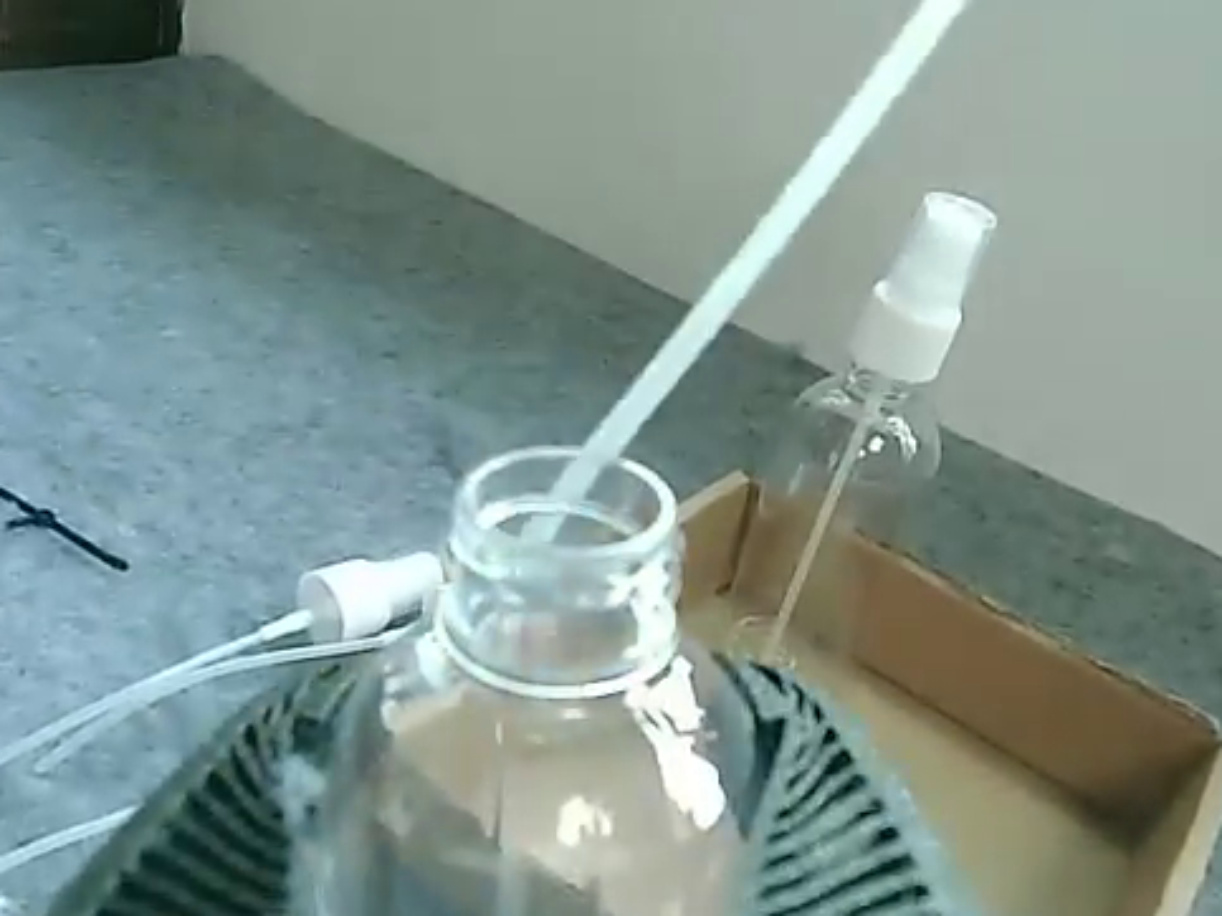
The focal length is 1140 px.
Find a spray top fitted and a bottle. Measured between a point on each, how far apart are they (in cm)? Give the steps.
Spray top fitted: at (907, 322), depth ≈ 26.7 cm
Bottle: at (519, 851), depth ≈ 9.6 cm
Offset in the image plane ≈ 10.4 cm
Depth offset = 26.7 - 9.6 = 17.1 cm
Straight-line distance = sqrt(offset in the image plane^2 + depth offset^2) = sqrt(10.4^2 + 17.1^2) = 20.0 cm
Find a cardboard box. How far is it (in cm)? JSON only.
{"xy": [1076, 788], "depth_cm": 31.2}
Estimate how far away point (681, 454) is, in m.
0.43
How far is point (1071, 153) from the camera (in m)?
0.42
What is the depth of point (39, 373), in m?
0.40
